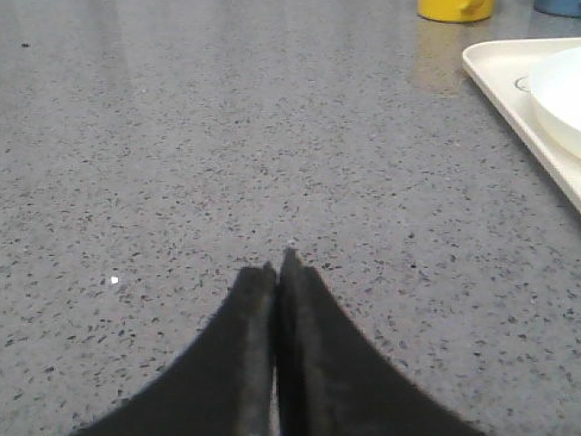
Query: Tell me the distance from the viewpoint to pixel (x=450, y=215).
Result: around 0.261 metres
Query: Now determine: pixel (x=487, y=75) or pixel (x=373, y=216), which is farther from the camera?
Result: pixel (x=487, y=75)
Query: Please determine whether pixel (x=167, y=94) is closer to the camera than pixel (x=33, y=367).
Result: no
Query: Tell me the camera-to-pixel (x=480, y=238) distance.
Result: around 0.245 metres
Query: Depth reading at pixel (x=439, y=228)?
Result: around 0.252 metres
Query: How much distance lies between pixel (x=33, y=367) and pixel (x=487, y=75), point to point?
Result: around 0.337 metres
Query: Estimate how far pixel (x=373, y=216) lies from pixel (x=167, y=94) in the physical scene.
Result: around 0.196 metres
